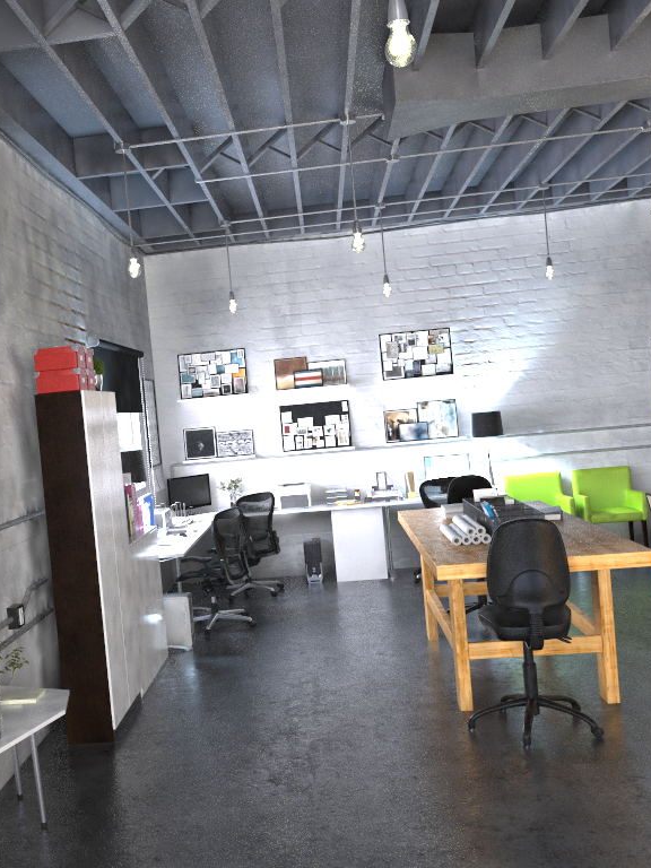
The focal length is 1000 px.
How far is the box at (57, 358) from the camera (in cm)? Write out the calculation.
Edge pixels: (34, 360), (86, 355)
Physical span ≈ 30.7 cm
Span in pixels = √((86 − 34)² + (360 − 355)²) = 52 px
Depth = focal length × physical span / span in pixels = 1000 × 30.7 / 52 = 590.4 cm
